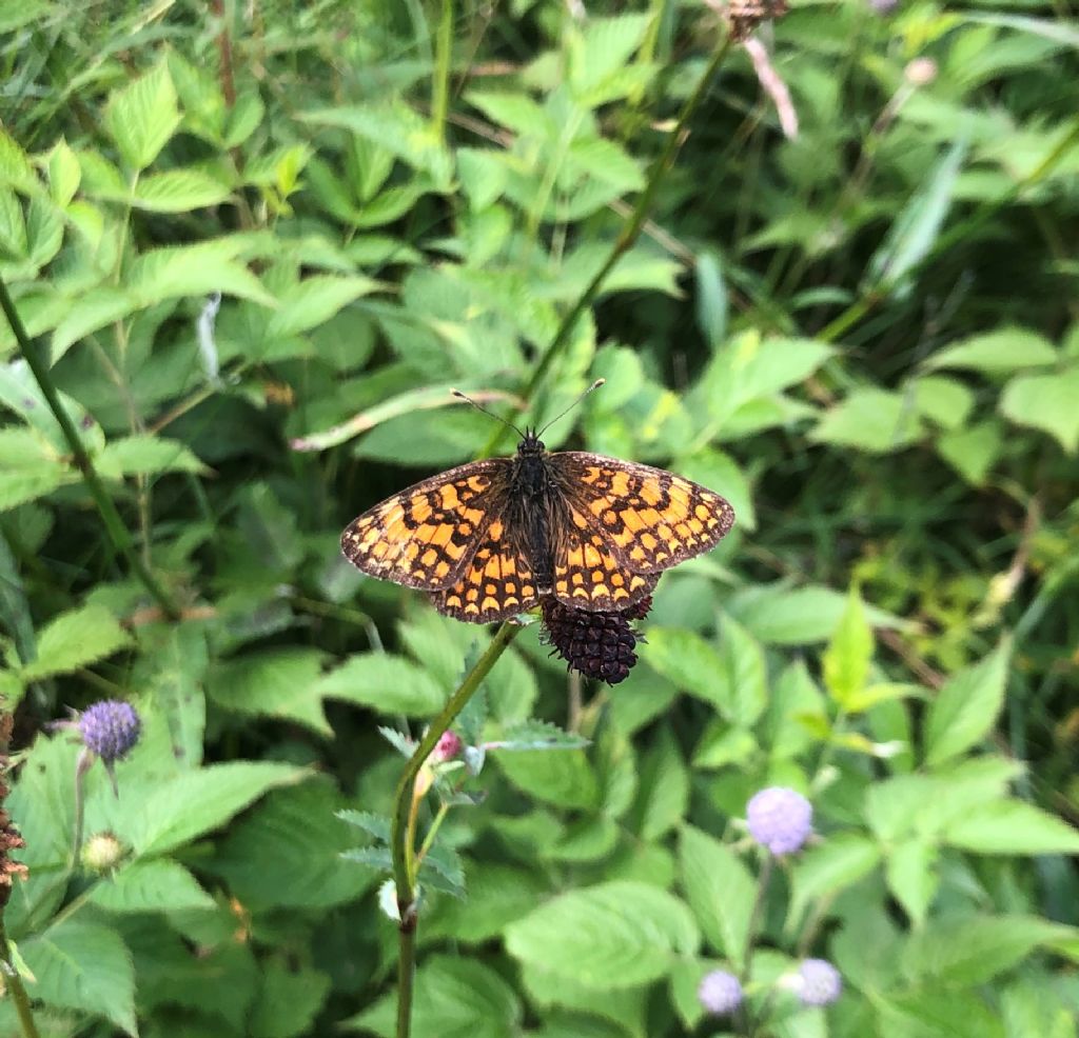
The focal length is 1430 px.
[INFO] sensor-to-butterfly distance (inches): 6
